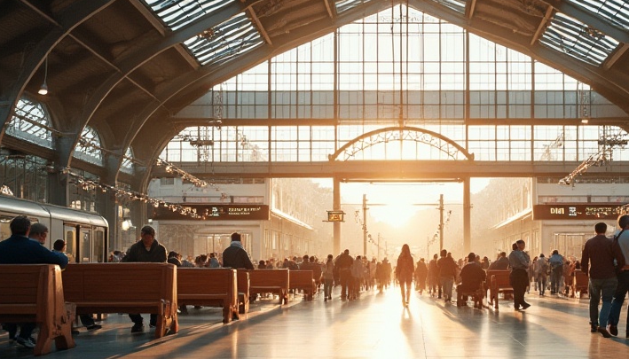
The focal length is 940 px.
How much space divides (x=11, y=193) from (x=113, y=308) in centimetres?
2445

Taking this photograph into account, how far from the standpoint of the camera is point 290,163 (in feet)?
149

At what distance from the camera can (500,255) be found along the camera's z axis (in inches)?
967

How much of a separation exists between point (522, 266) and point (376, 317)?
3.45m

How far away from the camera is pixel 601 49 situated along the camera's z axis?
3794cm

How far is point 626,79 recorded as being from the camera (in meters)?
39.7

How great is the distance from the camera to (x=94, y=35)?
32.9 meters

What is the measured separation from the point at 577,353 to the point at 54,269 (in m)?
5.25

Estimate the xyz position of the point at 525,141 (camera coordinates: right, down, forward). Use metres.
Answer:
(10.23, -1.85, 44.83)

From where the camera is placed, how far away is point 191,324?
14.4 meters

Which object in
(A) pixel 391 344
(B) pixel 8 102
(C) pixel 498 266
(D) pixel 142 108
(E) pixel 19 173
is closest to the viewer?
(A) pixel 391 344

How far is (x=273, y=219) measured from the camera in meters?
60.7

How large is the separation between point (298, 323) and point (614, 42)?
25.8 metres

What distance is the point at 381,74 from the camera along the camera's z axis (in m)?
45.5

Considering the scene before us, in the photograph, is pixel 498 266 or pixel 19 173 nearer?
pixel 498 266

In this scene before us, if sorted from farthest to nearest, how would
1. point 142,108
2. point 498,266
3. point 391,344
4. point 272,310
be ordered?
point 142,108
point 498,266
point 272,310
point 391,344

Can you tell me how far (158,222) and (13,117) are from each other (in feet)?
51.2

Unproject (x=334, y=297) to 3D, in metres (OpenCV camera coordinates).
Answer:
(0.66, 3.91, 31.15)

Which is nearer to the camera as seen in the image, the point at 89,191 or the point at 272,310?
the point at 272,310

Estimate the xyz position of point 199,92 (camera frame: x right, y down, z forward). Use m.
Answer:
(-5.35, -4.06, 44.55)

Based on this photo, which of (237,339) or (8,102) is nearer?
(237,339)

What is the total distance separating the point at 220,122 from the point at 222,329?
32.4 m

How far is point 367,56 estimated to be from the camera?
45.4 m
